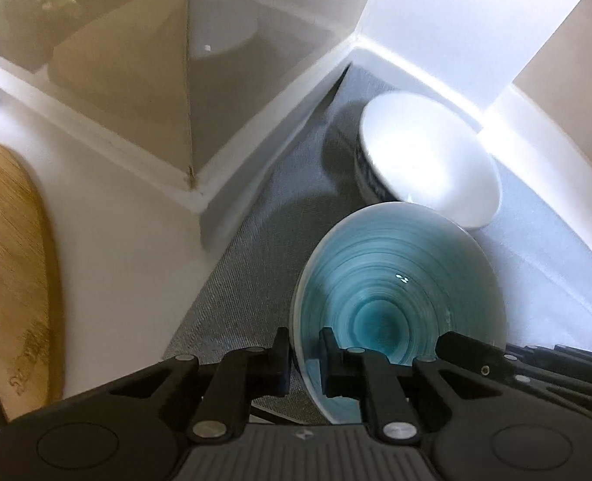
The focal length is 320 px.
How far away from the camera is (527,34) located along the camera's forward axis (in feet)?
0.56

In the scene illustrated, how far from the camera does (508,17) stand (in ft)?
0.56

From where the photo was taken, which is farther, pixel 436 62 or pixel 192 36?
pixel 436 62

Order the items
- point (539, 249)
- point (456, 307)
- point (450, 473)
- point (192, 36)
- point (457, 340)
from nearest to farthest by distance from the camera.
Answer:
point (450, 473) < point (192, 36) < point (457, 340) < point (456, 307) < point (539, 249)

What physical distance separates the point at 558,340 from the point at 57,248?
44.8 cm

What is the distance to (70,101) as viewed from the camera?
0.498 ft

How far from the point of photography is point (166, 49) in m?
0.09

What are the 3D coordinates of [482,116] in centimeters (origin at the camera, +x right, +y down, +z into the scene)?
(17.9, -12.4, 26.0)

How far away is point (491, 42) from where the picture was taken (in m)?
0.20

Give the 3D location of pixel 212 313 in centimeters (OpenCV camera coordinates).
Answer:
(-5.0, 4.3, 18.4)

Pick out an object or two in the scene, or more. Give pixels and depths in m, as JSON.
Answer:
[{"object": "teal bowl", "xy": [398, 289], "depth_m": 0.185}]

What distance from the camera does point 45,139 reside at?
20.5 cm

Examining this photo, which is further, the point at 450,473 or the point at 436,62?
the point at 436,62

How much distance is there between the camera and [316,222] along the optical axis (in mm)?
226

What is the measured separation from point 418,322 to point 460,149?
140 millimetres

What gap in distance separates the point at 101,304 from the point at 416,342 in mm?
199

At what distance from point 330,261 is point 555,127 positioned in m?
0.40

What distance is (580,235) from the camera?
309 millimetres
